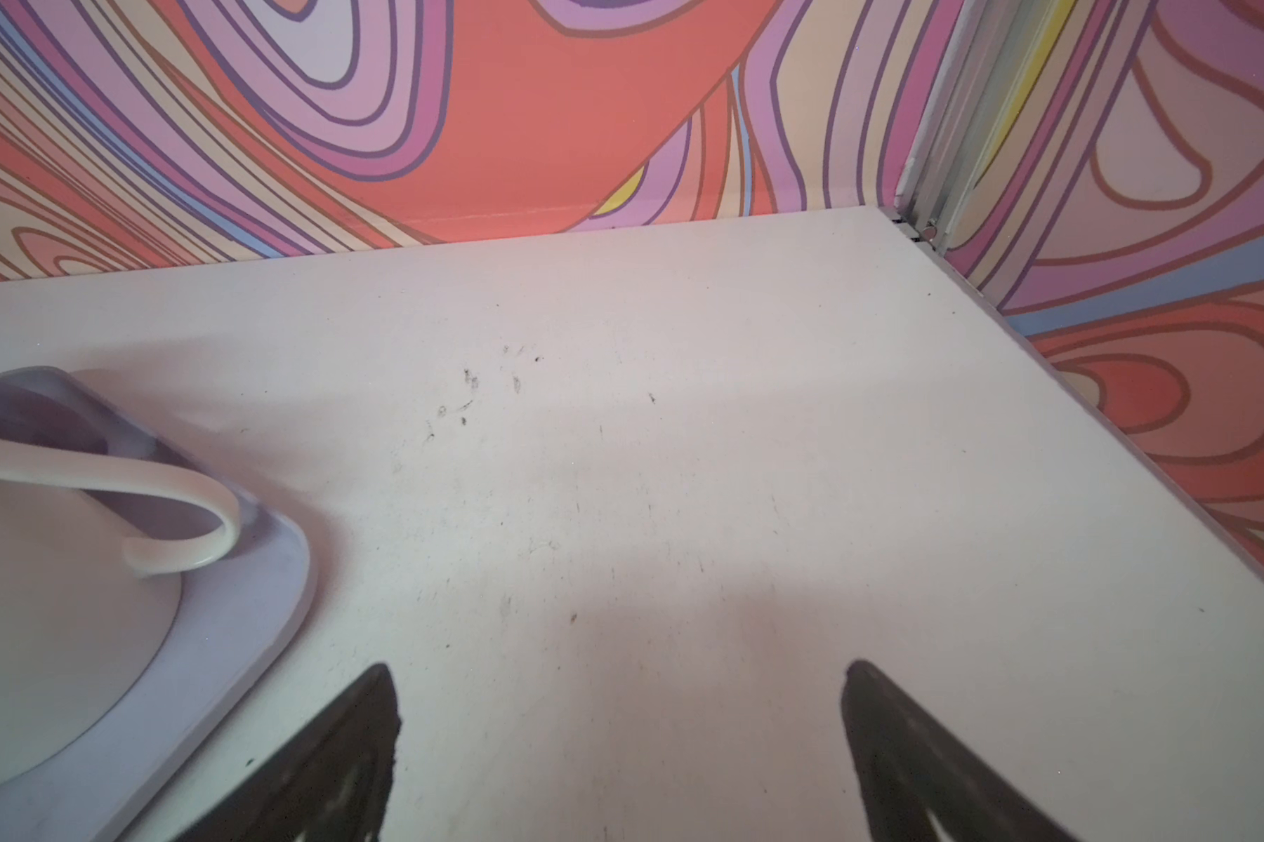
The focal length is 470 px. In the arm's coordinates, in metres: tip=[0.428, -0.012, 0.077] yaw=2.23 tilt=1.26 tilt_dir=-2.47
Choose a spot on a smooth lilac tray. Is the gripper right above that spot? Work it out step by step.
Smooth lilac tray: pixel (83, 793)
Going straight down, the gripper lands at: (617, 767)
Offset right in the image ~ -0.160 m
Offset up in the image ~ -0.005 m
Image right, in the arm's axes = (cos(yaw), sin(yaw)) = (cos(2.23), sin(2.23)) = (-0.612, 0.790)
Image up, in the arm's axes = (-sin(yaw), cos(yaw)) = (-0.790, -0.612)
Move = offset right * image right + offset up * image up = -0.160 * (-0.612, 0.790) + (-0.005) * (-0.790, -0.612) = (0.102, -0.123) m
Goal = tip + move = (0.428, -0.012) + (0.102, -0.123) = (0.530, -0.135) m
Distance to move = sqrt(0.102**2 + (-0.123)**2) = 0.160 m
Lined up (within 0.02 m)? 0.160 >= 0.02, so no
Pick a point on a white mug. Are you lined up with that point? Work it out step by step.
White mug: pixel (69, 583)
Going straight down, the gripper lands at: (617, 767)
Offset right in the image ~ -0.167 m
Offset up in the image ~ 0.039 m
Image right, in the arm's axes = (cos(yaw), sin(yaw)) = (cos(2.23), sin(2.23)) = (-0.612, 0.790)
Image up, in the arm's axes = (-sin(yaw), cos(yaw)) = (-0.790, -0.612)
Move = offset right * image right + offset up * image up = -0.167 * (-0.612, 0.790) + 0.039 * (-0.790, -0.612) = (0.071, -0.156) m
Goal = tip + move = (0.428, -0.012) + (0.071, -0.156) = (0.499, -0.168) m
Distance to move = sqrt(0.071**2 + (-0.156)**2) = 0.171 m
Lined up (within 0.02 m)? 0.171 >= 0.02, so no
